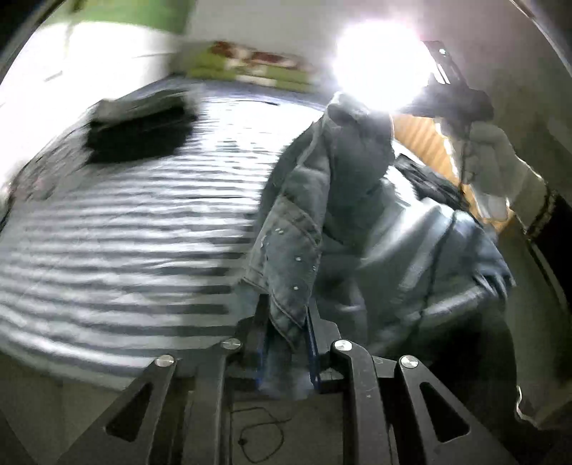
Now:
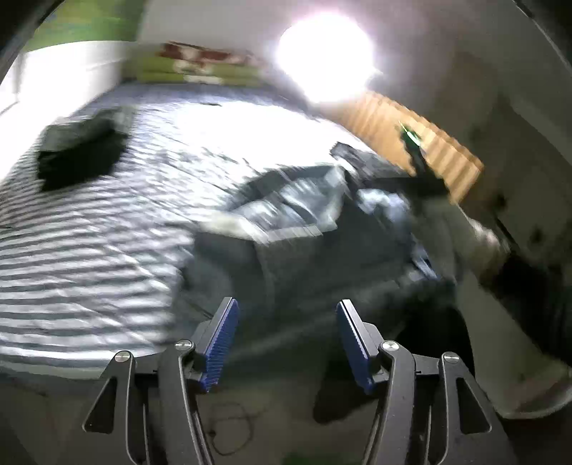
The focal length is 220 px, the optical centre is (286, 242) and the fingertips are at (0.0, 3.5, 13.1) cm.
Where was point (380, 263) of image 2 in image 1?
[453, 278]
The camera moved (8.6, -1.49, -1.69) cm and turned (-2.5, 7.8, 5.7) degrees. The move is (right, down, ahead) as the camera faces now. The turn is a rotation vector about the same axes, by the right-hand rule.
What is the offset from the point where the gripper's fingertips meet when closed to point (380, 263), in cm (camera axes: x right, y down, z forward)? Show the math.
Match in image 1: (453, 278)
Lens distortion: too large to triangulate
Estimated depth ≈ 34.6 cm
Right of the camera ≈ 16.0 cm
Down from the camera ≈ 3.6 cm
Offset = (right, down, depth) - fingertips = (16.0, 3.6, 34.6) - (0.0, 3.5, 13.1) = (16.0, 0.1, 21.5) cm
Between the fingers? no
